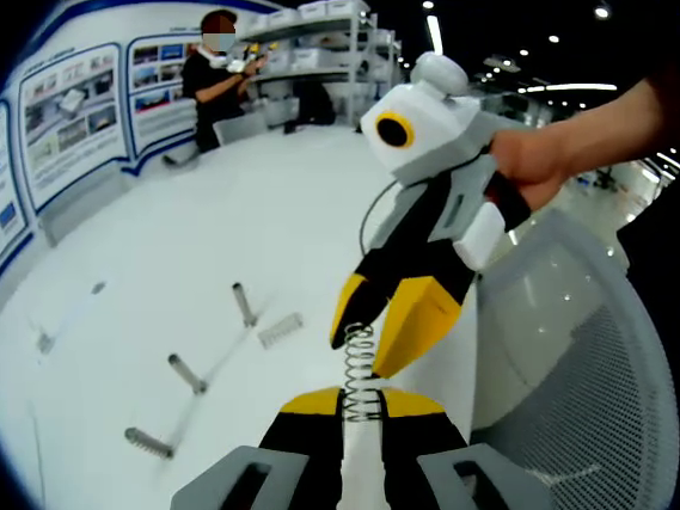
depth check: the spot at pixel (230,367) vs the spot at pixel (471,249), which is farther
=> the spot at pixel (230,367)
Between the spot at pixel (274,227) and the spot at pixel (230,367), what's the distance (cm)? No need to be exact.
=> 27 cm
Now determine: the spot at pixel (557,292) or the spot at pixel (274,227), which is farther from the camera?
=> the spot at pixel (274,227)
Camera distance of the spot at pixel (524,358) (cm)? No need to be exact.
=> 21 cm
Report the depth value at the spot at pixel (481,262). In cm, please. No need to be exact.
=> 11 cm
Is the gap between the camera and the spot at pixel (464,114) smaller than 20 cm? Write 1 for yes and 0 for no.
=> 1
